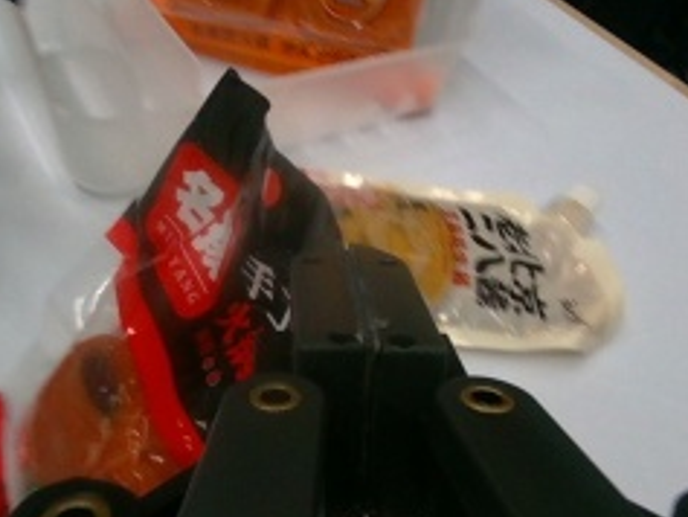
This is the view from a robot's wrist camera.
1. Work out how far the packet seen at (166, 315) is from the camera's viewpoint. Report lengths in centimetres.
14.3
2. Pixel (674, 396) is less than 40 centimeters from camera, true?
yes
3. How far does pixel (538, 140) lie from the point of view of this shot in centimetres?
37.7
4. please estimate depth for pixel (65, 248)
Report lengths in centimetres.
26.0
